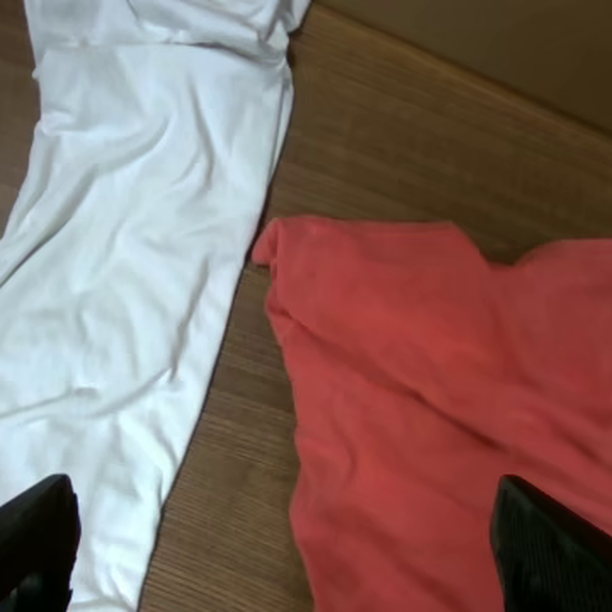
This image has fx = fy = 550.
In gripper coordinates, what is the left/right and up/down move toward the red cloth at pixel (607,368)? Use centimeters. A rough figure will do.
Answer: Right 19cm and down 11cm
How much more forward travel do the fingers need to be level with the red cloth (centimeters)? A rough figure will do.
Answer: 21cm
